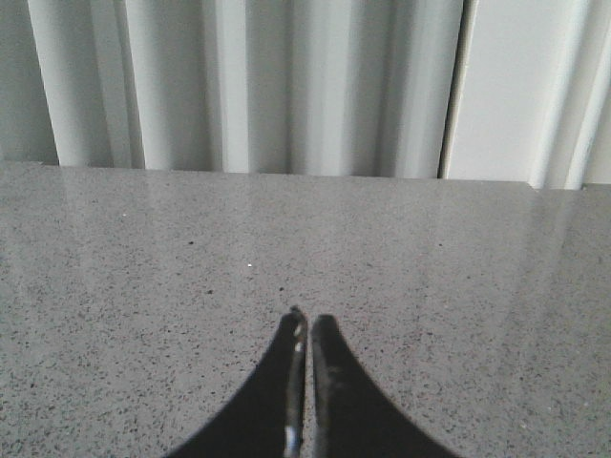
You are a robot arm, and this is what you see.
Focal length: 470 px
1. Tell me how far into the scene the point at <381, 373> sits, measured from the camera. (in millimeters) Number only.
312
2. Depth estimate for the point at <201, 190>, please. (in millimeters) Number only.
597
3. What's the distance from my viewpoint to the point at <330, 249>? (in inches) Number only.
18.3
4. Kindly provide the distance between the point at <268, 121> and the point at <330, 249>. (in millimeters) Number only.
260
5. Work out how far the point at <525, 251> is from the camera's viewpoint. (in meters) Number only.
0.473
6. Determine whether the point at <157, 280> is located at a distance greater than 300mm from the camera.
Yep
